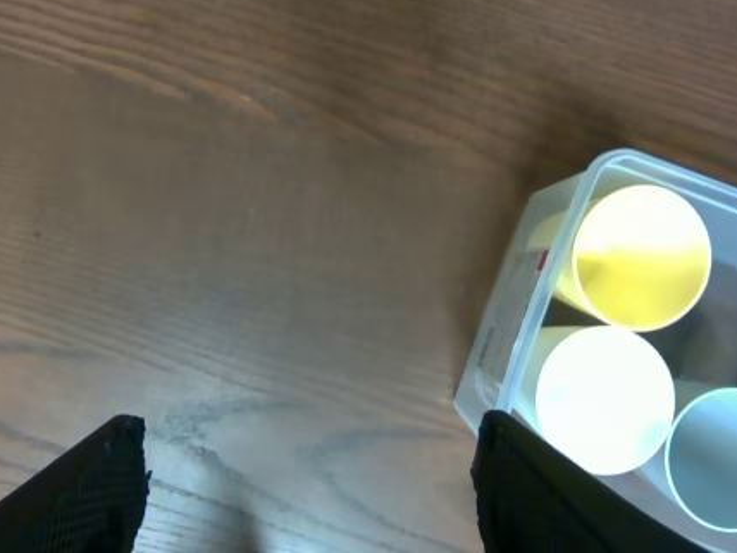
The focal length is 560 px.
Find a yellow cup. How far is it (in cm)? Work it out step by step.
Location: (632, 278)
Edges: (611, 323), (672, 192)
Apparent span = √((672 - 611)² + (323 - 192)²) = 145 px
Physical span ≈ 7.7 cm
Depth = focal length × physical span / apparent span = 560 × 7.7 / 145 = 29.7 cm
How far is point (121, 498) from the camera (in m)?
0.084
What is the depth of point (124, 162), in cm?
37.5
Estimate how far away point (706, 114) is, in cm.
39.1
